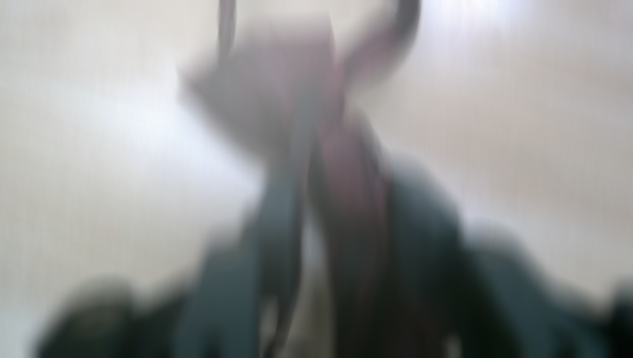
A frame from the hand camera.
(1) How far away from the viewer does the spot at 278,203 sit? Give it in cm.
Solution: 7.9 centimetres
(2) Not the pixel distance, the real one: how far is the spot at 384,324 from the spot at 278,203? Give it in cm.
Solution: 4.4 centimetres
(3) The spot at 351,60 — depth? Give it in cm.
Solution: 10.5 centimetres
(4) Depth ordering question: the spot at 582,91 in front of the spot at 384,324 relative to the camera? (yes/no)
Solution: no
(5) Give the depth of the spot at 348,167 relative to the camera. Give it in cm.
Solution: 8.9 centimetres
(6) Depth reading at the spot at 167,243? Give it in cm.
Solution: 10.9 centimetres
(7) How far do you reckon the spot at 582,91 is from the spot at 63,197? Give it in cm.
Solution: 20.0 centimetres
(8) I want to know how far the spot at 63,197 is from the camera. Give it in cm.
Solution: 11.1 centimetres
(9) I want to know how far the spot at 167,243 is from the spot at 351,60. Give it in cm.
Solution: 8.6 centimetres
